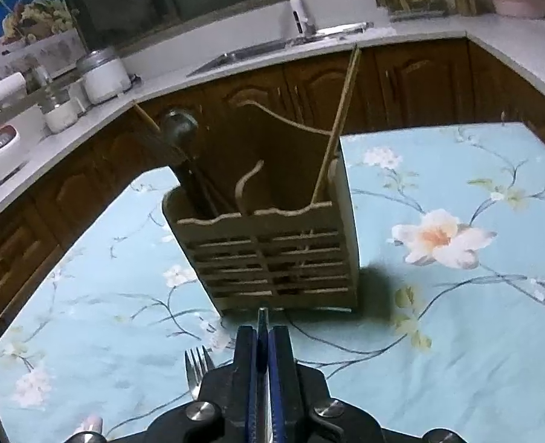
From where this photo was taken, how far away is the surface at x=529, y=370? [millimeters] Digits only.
215
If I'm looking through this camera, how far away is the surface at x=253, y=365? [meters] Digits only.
0.10
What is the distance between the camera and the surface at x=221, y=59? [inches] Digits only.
70
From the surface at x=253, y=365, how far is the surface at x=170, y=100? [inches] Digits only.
64
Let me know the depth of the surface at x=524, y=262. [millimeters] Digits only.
297
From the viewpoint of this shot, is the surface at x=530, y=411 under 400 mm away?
Yes
